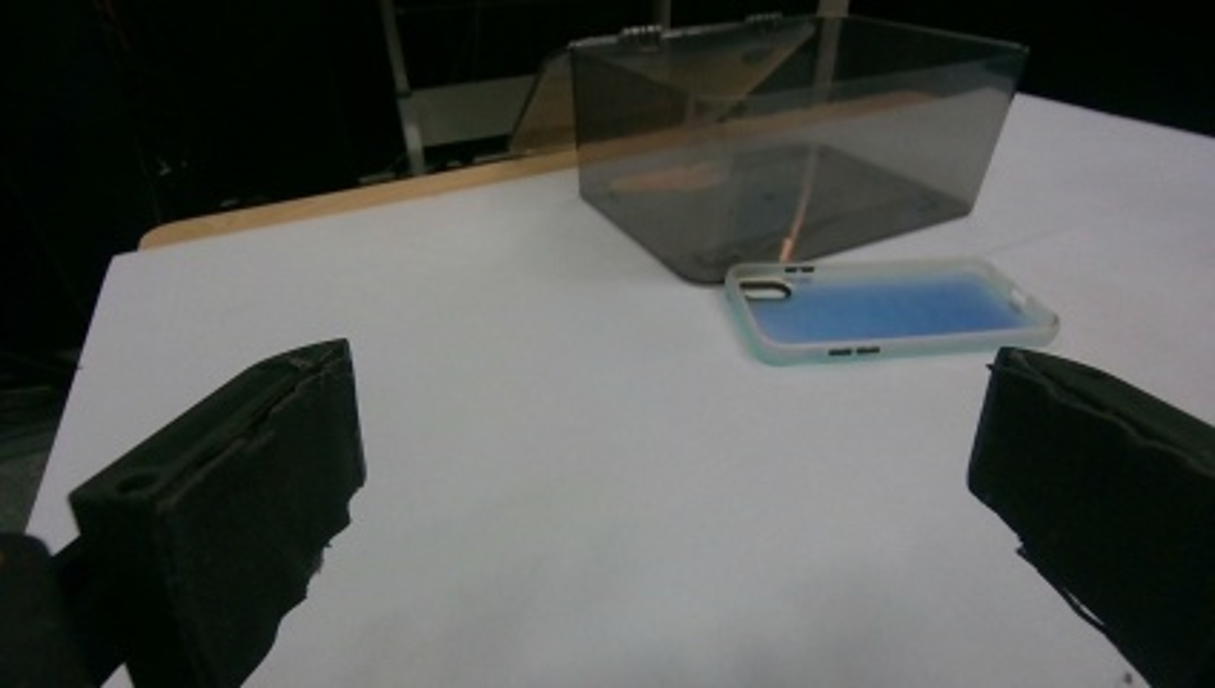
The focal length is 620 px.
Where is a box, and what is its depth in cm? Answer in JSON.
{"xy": [786, 136], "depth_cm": 30.0}
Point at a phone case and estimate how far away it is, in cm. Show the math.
Location: (838, 311)
Edges: (735, 314), (1042, 306)
Size in the image = √((1042 - 735)² + (314 - 306)²) = 307 px
Real size ≈ 15.6 cm
Depth = focal length × real size / size in the image = 620 × 15.6 / 307 = 31.5 cm
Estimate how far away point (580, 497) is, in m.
0.22
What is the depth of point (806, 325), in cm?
30.4
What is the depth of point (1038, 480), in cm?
7.9
